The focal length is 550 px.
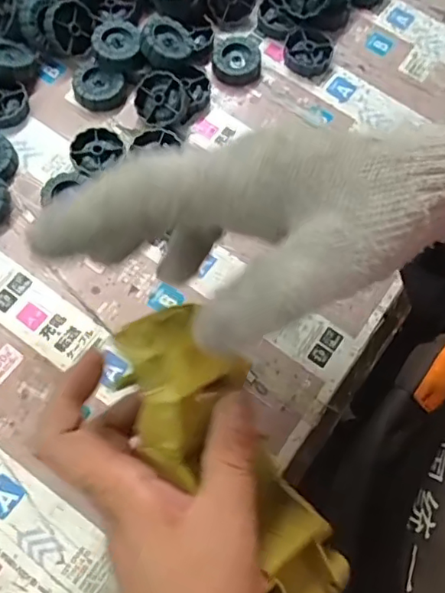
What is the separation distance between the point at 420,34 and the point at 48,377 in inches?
15.91

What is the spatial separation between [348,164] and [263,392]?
18.2cm

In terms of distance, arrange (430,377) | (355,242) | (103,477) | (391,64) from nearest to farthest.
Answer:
(355,242)
(103,477)
(430,377)
(391,64)

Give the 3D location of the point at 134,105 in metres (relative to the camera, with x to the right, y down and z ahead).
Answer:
(-0.066, -0.144, 0.422)

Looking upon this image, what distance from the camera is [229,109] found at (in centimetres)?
43.7

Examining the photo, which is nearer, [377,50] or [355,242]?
[355,242]

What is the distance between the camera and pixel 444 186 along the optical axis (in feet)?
0.761

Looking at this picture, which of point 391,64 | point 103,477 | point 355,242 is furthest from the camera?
point 391,64

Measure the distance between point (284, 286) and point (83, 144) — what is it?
0.850 ft

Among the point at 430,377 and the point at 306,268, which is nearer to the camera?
the point at 306,268

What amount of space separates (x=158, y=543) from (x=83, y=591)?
0.128m

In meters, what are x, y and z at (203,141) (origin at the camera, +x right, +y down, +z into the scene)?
(-0.014, -0.119, 0.430)

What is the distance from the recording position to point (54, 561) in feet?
1.056

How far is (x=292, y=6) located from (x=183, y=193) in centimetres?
30.6

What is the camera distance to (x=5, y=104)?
1.375 ft

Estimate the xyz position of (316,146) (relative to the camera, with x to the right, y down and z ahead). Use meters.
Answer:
(0.039, -0.061, 0.227)

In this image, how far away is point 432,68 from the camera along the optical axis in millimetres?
453

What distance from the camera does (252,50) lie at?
44.2 centimetres

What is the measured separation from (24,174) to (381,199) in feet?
0.941

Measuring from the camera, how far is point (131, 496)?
0.235 meters

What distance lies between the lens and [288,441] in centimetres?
35.0

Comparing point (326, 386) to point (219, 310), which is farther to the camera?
point (326, 386)

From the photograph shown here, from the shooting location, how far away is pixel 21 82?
42.3cm
